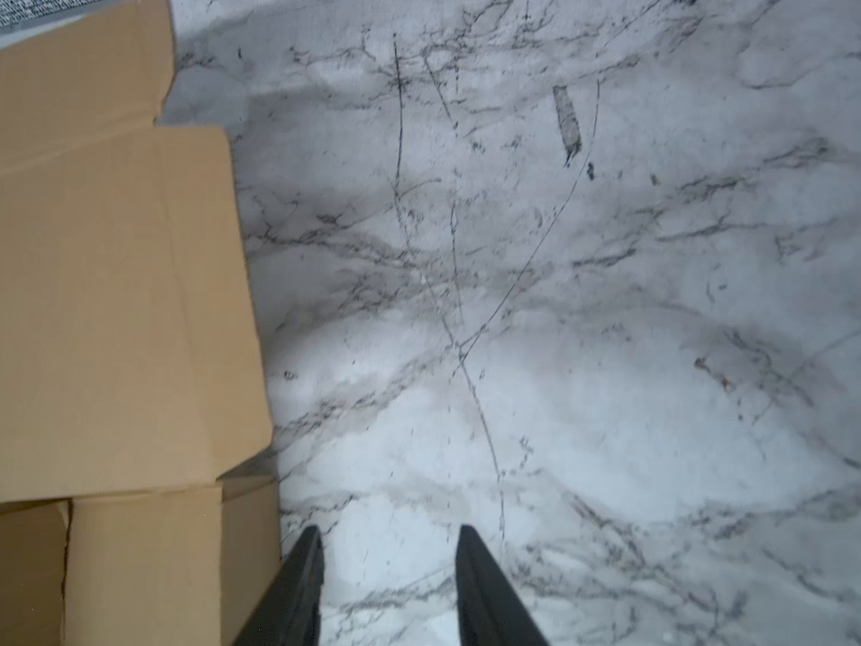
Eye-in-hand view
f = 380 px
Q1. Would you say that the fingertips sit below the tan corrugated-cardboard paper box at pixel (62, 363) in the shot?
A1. yes

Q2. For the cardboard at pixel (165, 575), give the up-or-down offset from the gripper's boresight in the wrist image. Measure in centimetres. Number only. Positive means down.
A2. 13.4

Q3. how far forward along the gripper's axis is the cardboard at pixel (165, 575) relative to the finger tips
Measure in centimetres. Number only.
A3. 8.0

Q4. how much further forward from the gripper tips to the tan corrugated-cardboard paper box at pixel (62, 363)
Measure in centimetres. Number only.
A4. 9.2

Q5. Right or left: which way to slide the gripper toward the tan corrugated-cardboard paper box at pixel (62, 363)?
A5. left

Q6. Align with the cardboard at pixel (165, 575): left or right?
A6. left

